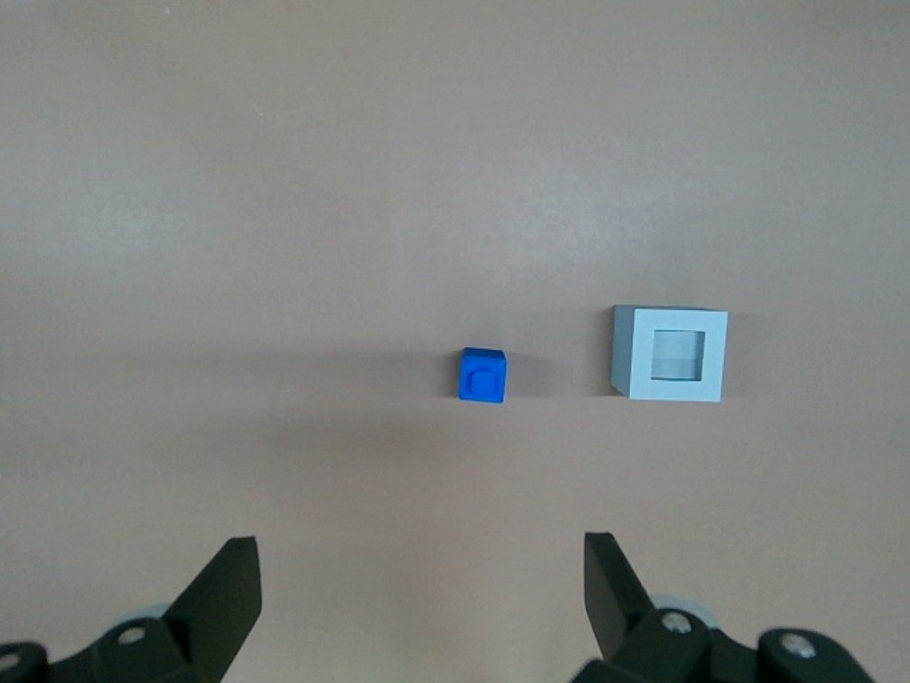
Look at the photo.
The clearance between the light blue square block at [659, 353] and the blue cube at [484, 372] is 12 cm.
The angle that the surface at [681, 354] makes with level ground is 3°.
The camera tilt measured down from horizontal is 82°.
